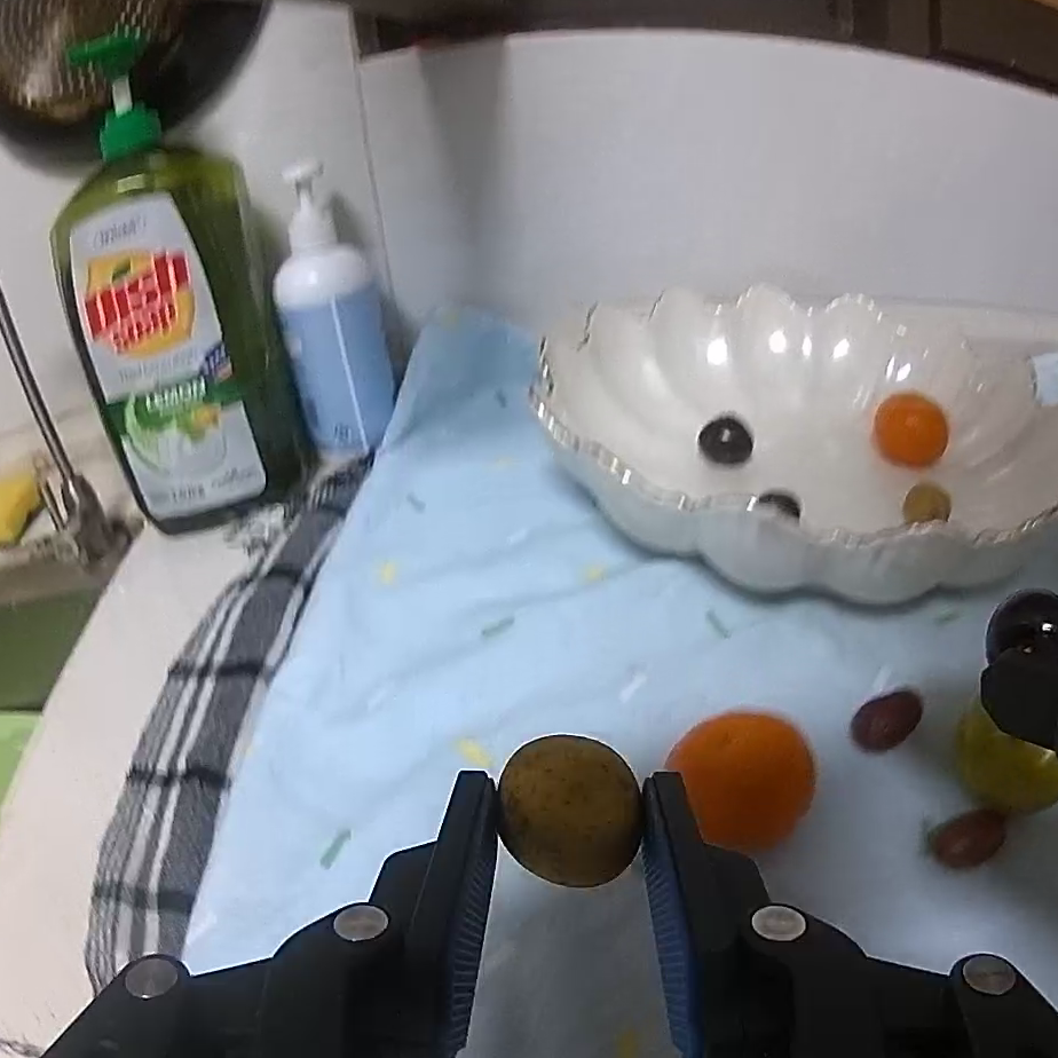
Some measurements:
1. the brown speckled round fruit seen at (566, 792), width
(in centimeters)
2.2 cm
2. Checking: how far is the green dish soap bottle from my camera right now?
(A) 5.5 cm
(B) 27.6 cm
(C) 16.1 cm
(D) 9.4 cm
(B)
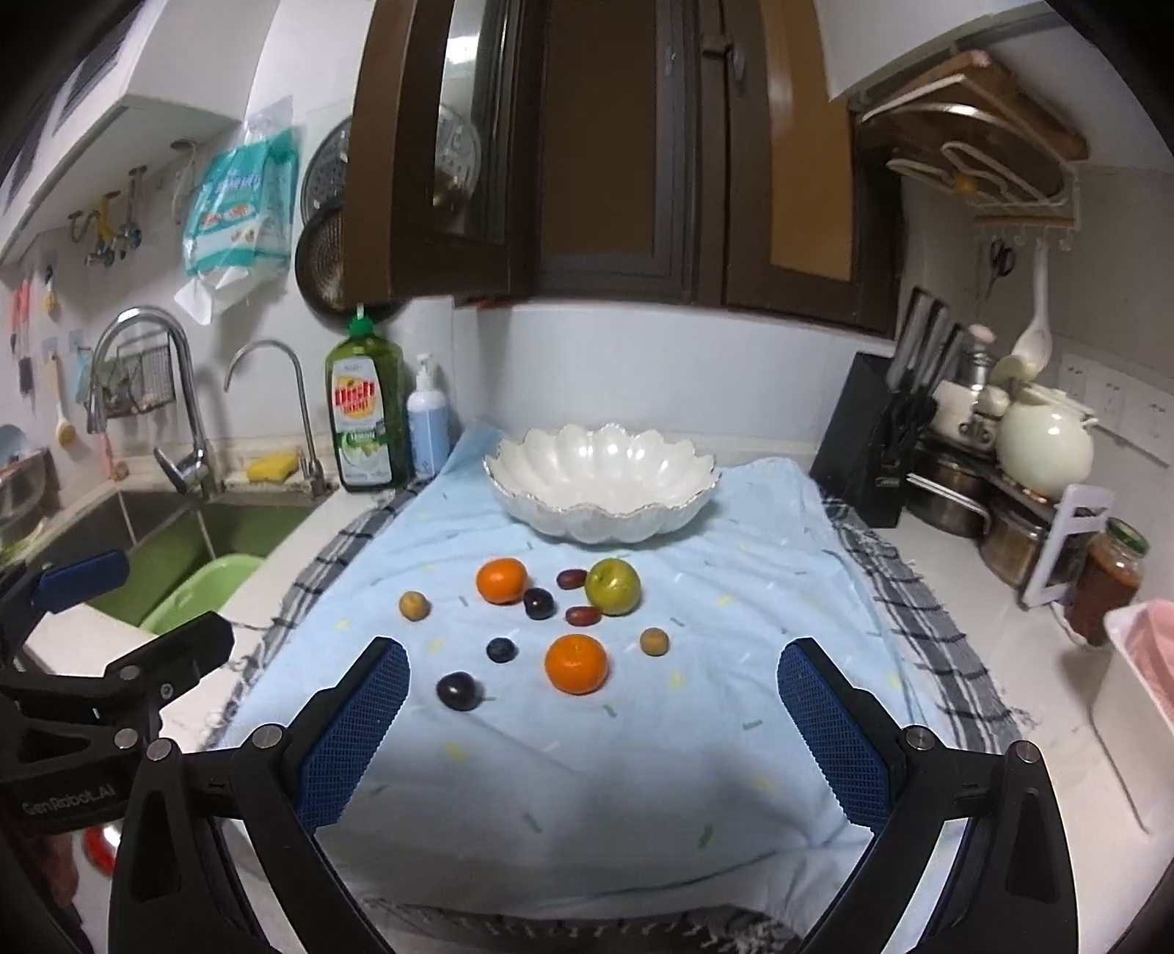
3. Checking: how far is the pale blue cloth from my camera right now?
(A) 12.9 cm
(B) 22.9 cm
(B)
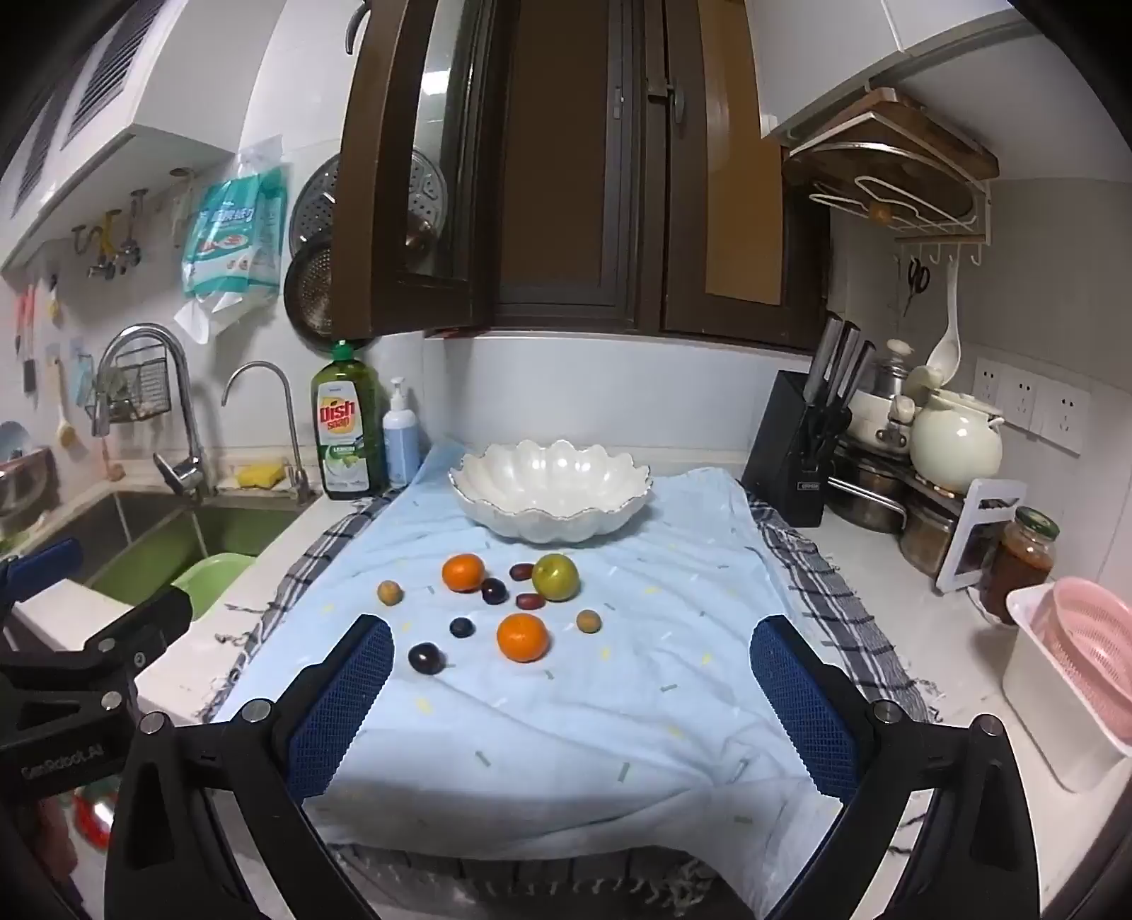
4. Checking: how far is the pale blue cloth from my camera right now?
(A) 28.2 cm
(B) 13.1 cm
(A)
